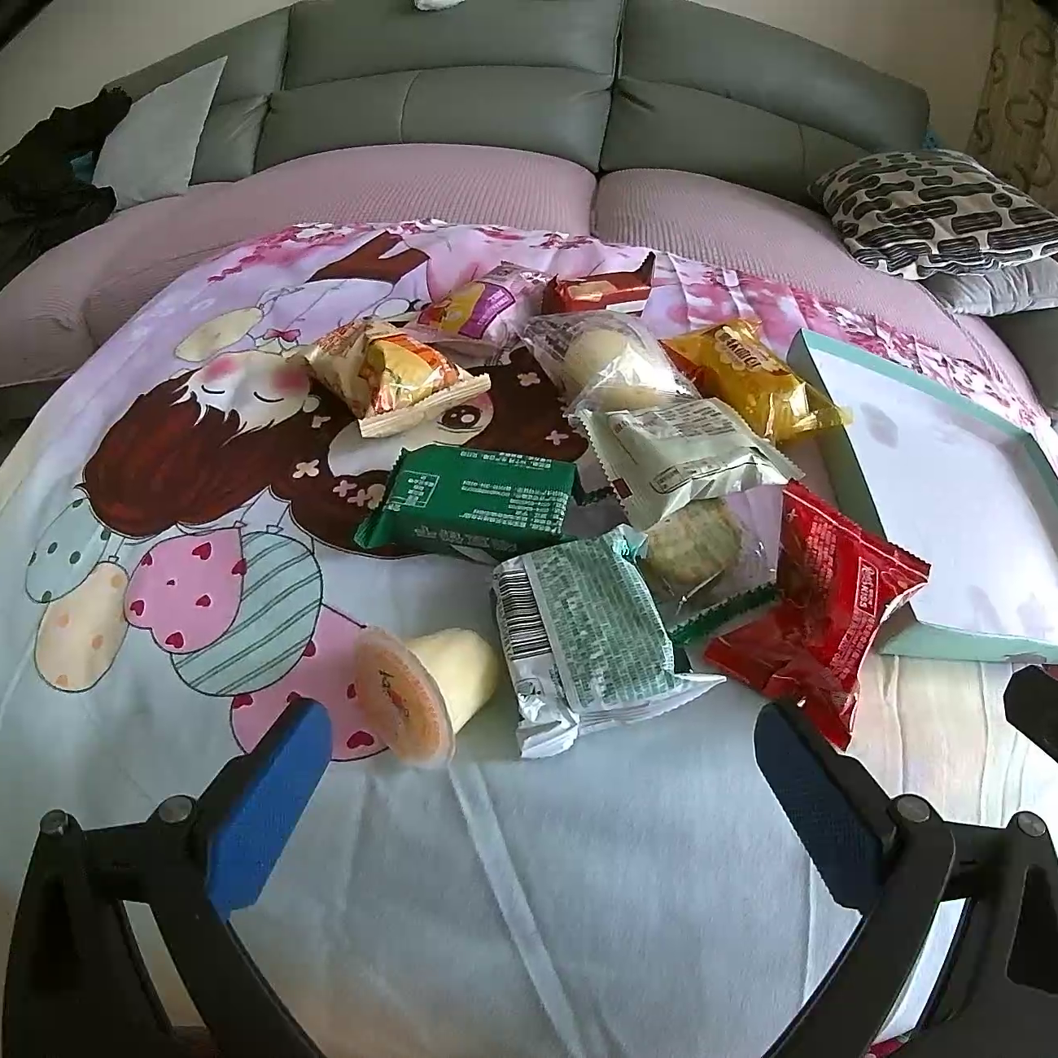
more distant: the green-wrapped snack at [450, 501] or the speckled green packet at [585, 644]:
the green-wrapped snack
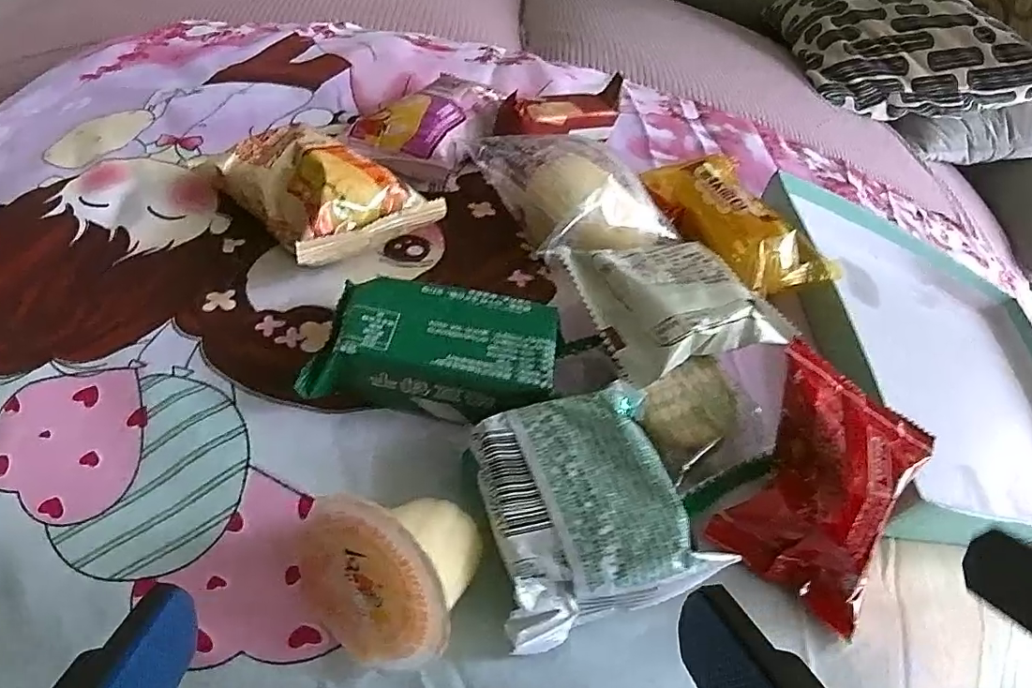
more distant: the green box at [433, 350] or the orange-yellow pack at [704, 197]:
the orange-yellow pack
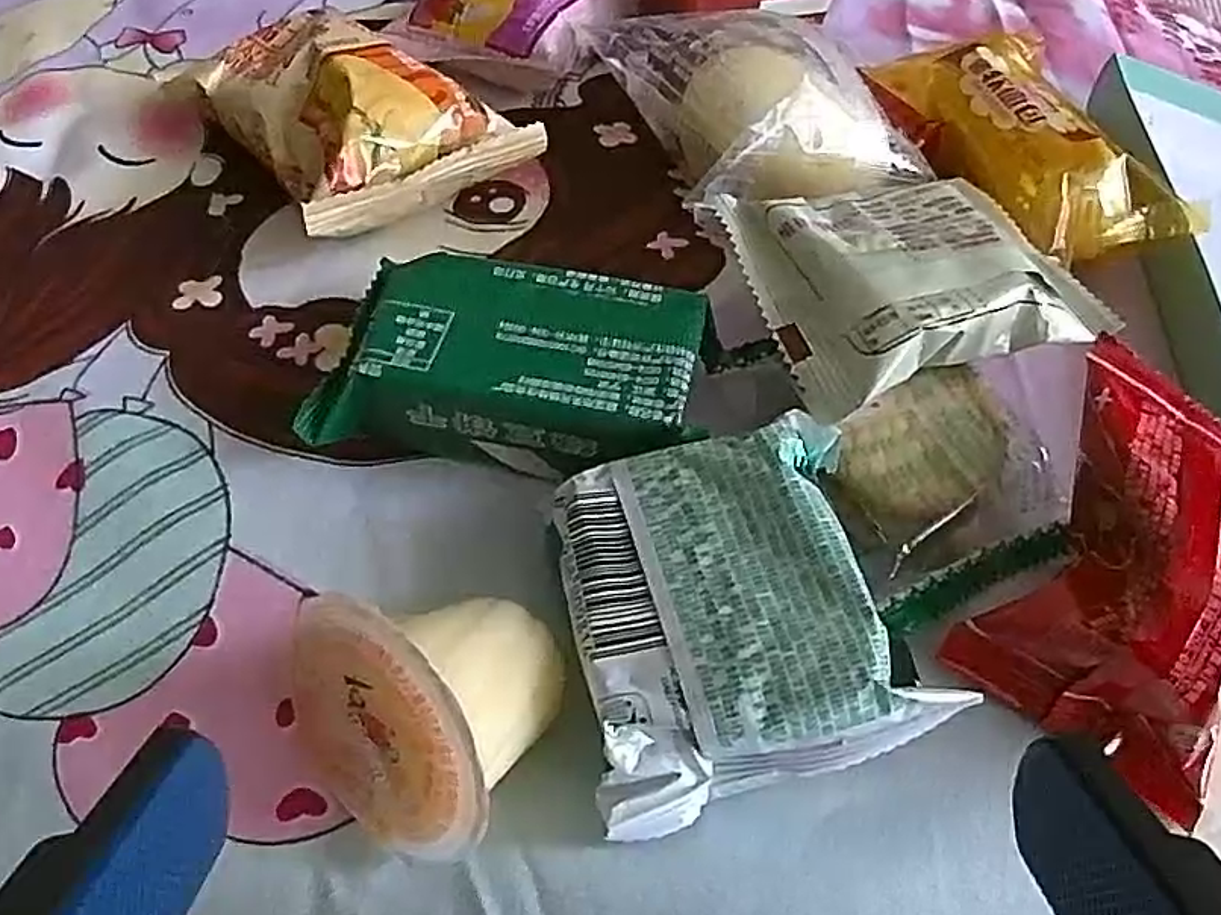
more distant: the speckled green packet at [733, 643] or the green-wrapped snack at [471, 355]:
the green-wrapped snack
